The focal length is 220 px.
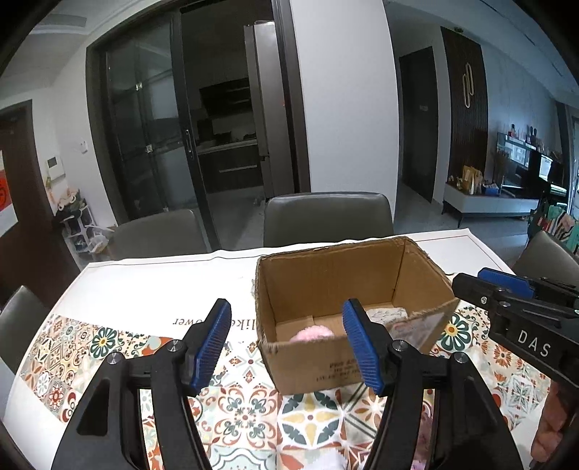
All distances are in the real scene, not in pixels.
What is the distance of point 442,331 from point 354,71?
1.325 metres

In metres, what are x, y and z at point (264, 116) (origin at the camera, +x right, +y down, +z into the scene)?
(-0.152, -0.867, 1.312)

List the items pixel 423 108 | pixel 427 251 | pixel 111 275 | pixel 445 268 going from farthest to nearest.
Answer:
pixel 423 108 → pixel 111 275 → pixel 427 251 → pixel 445 268

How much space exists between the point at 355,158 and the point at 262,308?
123.3cm

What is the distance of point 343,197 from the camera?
0.602 m

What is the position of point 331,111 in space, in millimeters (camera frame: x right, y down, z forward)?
(251, -764, 1078)

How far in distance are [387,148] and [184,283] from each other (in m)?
1.307

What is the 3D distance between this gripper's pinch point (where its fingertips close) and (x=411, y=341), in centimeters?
18.8

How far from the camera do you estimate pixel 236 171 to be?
3101 millimetres

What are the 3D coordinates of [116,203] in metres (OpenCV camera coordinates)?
(-1.378, -0.345, 1.391)

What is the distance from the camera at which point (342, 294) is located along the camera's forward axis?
355mm

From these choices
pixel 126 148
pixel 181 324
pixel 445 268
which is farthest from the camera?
pixel 126 148

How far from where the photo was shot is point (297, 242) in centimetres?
62.8

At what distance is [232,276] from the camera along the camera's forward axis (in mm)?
515

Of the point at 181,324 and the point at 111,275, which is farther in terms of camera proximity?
the point at 111,275

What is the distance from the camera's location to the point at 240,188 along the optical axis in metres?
3.234

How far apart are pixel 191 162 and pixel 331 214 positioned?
1140 millimetres

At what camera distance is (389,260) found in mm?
328

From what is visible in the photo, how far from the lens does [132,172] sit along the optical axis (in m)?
1.344

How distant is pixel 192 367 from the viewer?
0.069 m

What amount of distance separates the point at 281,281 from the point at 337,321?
0.128m

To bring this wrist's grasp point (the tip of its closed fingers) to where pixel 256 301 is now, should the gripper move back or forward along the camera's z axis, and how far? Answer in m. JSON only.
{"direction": "forward", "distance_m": 0.102}

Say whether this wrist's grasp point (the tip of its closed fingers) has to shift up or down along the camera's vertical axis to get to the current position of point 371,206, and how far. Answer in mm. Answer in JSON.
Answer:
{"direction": "up", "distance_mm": 146}

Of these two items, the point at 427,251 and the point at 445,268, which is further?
the point at 427,251

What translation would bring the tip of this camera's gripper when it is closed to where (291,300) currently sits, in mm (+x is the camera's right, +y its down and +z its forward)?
(7, 53, 219)

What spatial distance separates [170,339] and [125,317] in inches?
6.53

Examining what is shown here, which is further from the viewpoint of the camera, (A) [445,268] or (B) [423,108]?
(B) [423,108]
